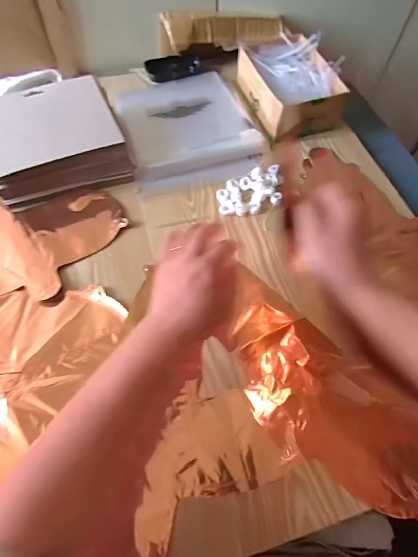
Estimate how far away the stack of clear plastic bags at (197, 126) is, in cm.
60.2
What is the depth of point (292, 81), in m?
0.573
